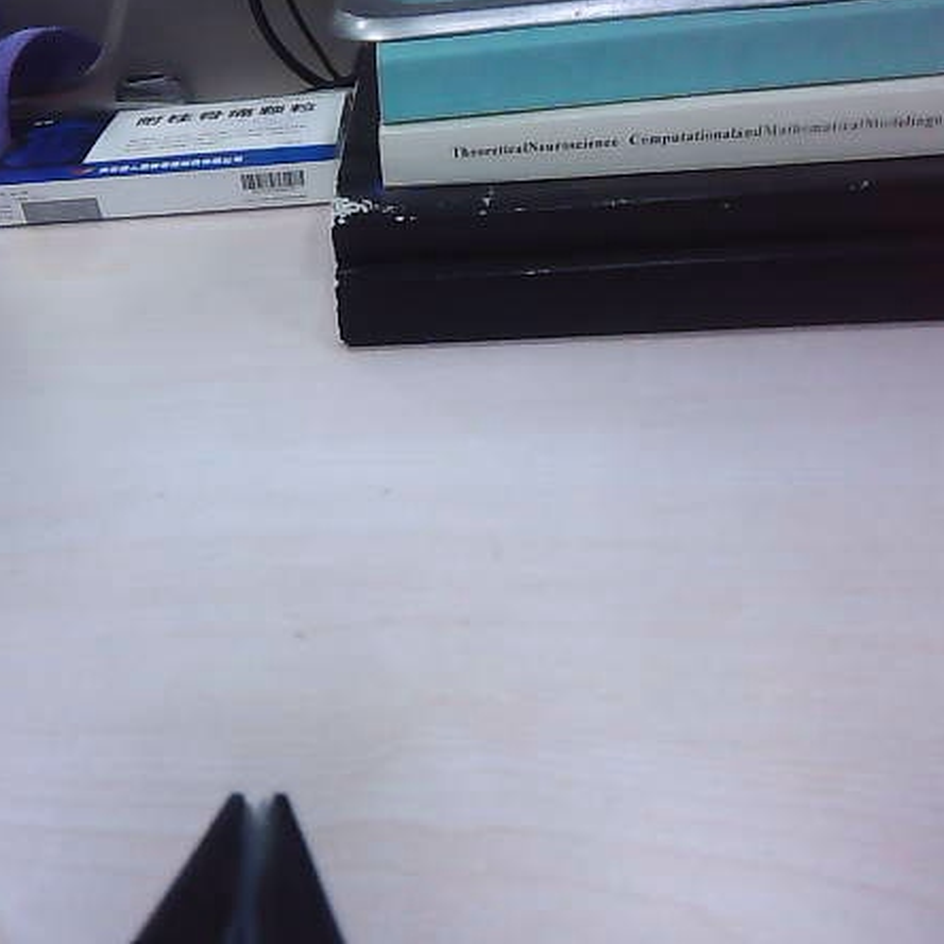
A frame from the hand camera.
- Euclidean distance to the small white box at (175, 160) from fingertips: 17.0 inches
